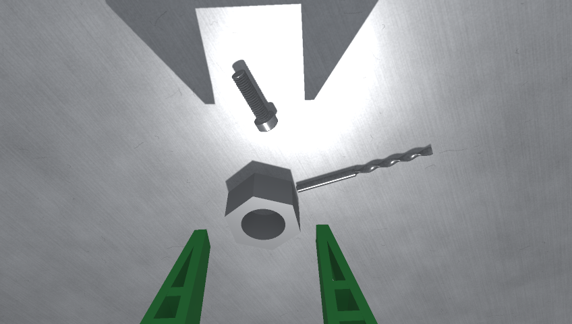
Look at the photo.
Operator: Please tell me whether the point at (65, 179) or the bolt seen at (255, 102) is farther from the camera. Return JSON.
Robot: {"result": "point at (65, 179)"}
Operator: Need depth of the point at (46, 191) from the camera. [meters] Return JSON.
Robot: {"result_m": 0.195}
Operator: How far is the point at (359, 170) from me, looking through this camera? [meters] Return JSON.
Robot: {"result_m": 0.187}
